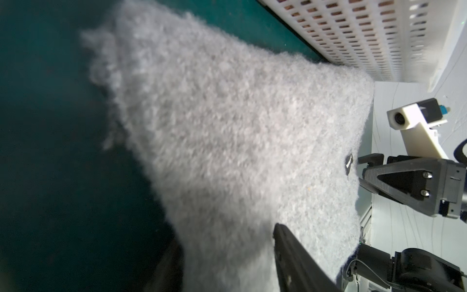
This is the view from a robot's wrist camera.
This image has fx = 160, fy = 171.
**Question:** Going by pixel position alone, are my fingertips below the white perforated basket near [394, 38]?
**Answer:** Yes

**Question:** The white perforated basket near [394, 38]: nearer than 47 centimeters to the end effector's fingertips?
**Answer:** Yes

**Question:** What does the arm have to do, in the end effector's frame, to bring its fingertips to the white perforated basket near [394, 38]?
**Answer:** 13.1 centimeters right, 10.0 centimeters up and 9.0 centimeters forward

